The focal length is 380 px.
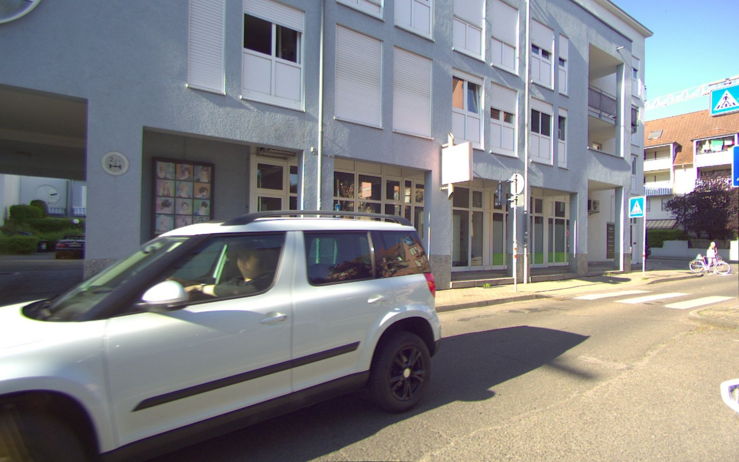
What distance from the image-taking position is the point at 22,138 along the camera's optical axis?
973cm

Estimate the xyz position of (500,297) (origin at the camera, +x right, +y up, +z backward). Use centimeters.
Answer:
(333, -160, -986)

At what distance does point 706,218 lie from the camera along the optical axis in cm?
3453

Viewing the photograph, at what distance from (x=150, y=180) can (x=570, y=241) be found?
589 inches

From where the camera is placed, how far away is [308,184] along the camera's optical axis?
8.81 m

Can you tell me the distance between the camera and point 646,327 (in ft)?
21.5

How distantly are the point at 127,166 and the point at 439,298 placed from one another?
20.4 ft

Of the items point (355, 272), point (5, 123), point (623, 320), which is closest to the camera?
point (355, 272)

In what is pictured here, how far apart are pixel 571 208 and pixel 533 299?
705 cm

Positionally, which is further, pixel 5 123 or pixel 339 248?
pixel 5 123

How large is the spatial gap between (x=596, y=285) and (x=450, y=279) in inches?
466

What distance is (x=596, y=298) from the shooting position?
1029cm

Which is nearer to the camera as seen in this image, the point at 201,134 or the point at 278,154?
the point at 201,134

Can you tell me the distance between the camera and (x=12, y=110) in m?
7.80

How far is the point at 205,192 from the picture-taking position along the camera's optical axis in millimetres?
9043

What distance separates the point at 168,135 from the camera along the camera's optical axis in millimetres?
7247

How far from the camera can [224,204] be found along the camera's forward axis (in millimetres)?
9397

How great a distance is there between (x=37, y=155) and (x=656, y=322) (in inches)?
674

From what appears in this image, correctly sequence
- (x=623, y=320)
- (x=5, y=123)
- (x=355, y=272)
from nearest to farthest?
(x=355, y=272), (x=623, y=320), (x=5, y=123)

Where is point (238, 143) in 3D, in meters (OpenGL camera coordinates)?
(-2.79, 1.82, -7.91)

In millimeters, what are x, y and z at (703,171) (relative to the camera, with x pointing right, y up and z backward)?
(31205, 5665, -35699)

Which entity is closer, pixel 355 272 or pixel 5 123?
pixel 355 272

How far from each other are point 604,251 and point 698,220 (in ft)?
74.1
